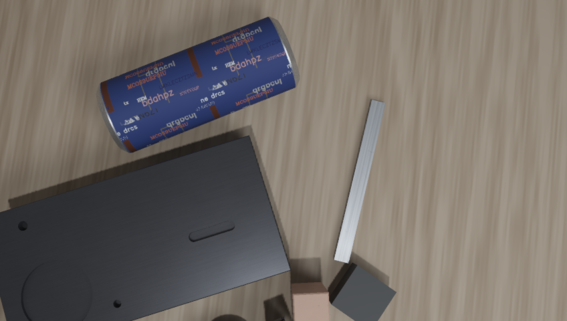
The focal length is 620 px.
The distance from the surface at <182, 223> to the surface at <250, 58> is 11.7 cm.
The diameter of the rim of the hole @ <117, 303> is 0.5 cm.
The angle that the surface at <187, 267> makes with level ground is 0°.
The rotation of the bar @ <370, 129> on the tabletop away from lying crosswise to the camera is 76°.
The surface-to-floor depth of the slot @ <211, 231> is 0.5 cm.
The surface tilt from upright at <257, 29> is 52°.
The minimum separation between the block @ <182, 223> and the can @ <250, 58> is 1.7 cm.
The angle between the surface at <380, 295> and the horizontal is 0°.
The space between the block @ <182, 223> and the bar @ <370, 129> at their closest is 3.2 cm.
